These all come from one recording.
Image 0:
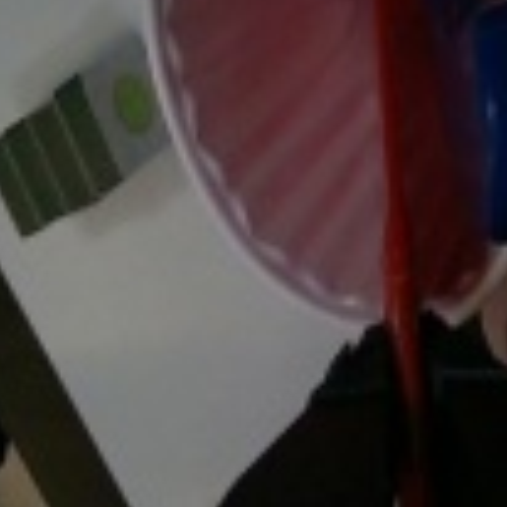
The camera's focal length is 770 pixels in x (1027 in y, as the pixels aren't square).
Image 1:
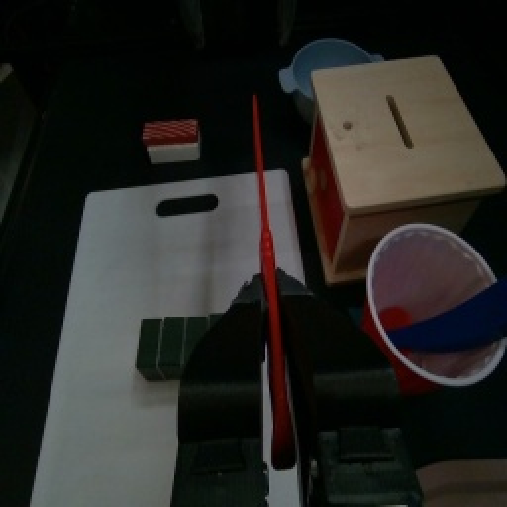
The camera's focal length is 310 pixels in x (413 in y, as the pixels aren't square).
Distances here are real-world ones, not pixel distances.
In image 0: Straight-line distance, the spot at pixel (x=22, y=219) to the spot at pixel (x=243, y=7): 21.2 centimetres.
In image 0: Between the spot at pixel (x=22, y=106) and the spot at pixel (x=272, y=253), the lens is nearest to the spot at pixel (x=272, y=253).
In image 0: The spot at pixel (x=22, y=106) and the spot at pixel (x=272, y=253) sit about 25.4 centimetres from each other.
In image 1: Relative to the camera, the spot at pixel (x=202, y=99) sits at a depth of 50.1 centimetres.
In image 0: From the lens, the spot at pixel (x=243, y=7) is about 22.1 centimetres away.
